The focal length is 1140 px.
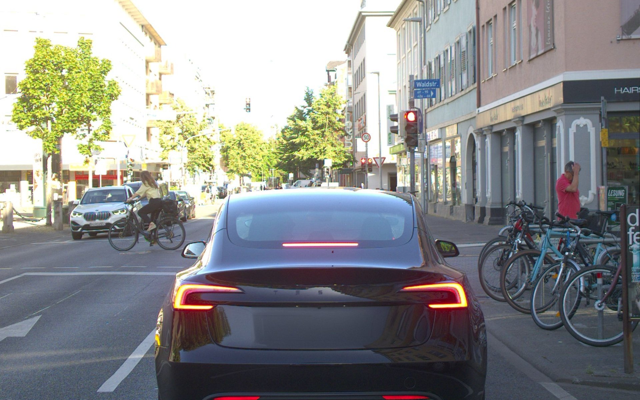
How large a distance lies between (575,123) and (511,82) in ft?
28.2

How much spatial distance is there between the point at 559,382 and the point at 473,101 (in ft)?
116

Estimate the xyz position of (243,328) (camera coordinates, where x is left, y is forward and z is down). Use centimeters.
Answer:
(37, 566, 65)

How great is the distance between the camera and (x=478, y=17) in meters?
41.9

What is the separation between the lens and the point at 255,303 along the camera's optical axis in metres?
5.89

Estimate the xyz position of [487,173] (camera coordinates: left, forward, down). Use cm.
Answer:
(-583, 3921, -76)

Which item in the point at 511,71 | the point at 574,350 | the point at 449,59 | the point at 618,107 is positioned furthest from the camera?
the point at 449,59

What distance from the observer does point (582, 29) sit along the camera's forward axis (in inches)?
1071

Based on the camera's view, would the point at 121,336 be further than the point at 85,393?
Yes

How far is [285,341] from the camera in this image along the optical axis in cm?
574

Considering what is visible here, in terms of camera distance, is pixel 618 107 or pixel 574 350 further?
pixel 618 107

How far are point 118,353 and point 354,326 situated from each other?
4.87m

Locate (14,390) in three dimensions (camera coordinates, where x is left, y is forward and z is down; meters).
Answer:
(2.24, 8.43, 1.43)

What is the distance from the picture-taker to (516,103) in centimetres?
3457

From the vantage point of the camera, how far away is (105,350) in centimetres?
1032

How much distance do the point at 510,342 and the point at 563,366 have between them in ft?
4.85

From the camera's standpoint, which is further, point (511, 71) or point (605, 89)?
point (511, 71)

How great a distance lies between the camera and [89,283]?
17.2 metres

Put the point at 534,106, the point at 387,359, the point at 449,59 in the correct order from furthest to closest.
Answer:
the point at 449,59 > the point at 534,106 > the point at 387,359

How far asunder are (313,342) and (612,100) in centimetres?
2246

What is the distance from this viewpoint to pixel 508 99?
117ft

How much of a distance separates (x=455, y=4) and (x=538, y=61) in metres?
16.9

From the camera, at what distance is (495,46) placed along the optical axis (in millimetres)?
38725
